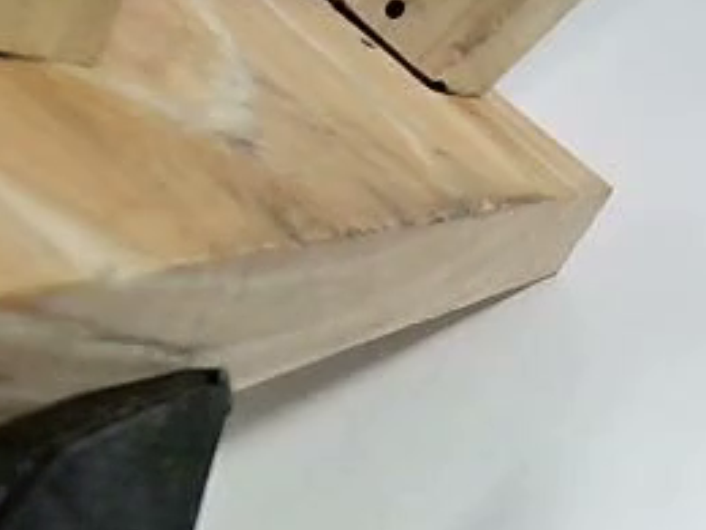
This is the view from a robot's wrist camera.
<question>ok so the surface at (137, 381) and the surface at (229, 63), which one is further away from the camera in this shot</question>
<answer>The surface at (229, 63).</answer>
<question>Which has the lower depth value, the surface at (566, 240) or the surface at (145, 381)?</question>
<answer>The surface at (145, 381).</answer>
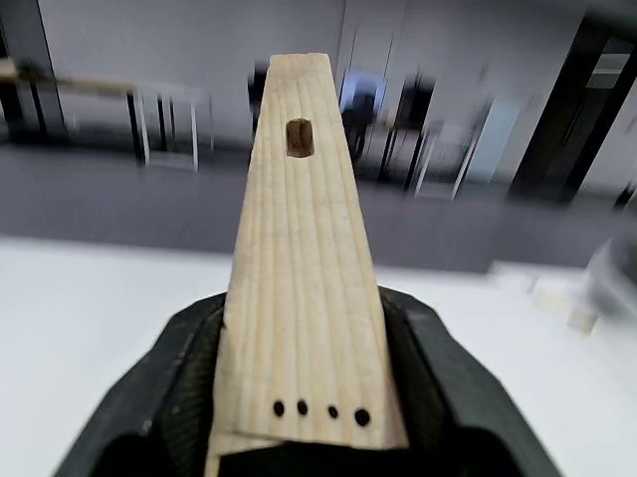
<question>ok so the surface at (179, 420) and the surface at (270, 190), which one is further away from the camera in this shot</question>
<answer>The surface at (270, 190).</answer>
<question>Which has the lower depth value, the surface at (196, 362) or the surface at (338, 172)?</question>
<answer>The surface at (196, 362).</answer>
